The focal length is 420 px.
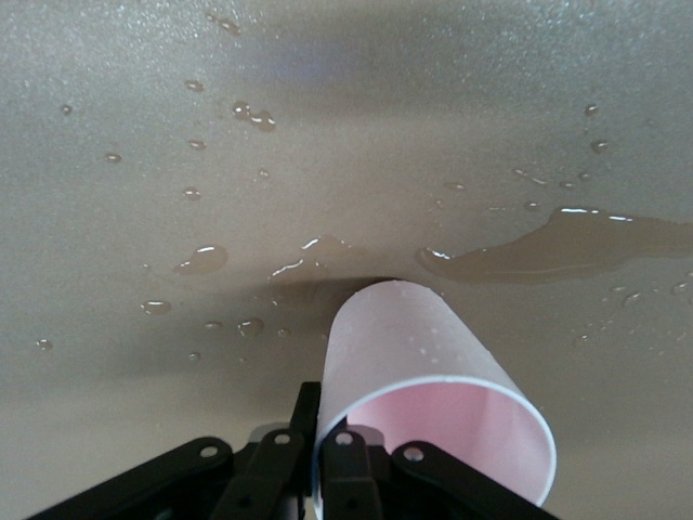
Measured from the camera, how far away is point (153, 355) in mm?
201

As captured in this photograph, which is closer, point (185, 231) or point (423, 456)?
point (423, 456)

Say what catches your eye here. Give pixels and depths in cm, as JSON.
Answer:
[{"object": "puddle", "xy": [563, 248], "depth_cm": 19.1}, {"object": "cup", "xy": [417, 351], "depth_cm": 13.1}]

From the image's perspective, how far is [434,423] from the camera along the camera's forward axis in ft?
0.59

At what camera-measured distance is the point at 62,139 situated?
0.511 feet

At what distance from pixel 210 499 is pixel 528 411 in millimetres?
96

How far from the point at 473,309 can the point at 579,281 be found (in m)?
0.05

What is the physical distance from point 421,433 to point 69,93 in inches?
7.47

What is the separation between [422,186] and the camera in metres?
0.17

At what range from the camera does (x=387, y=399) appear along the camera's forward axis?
191mm

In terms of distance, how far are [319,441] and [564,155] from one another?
0.14 meters

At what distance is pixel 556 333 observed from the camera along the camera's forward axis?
21.1 cm

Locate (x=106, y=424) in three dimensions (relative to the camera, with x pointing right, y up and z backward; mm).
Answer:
(-127, -83, -218)

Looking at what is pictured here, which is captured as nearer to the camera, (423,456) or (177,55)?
(423,456)

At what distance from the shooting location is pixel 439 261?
0.620ft

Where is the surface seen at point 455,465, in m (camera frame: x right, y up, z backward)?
(0.027, -0.051, -0.105)

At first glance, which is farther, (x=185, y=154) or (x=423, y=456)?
(x=185, y=154)

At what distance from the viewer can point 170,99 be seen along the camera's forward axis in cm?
15.2
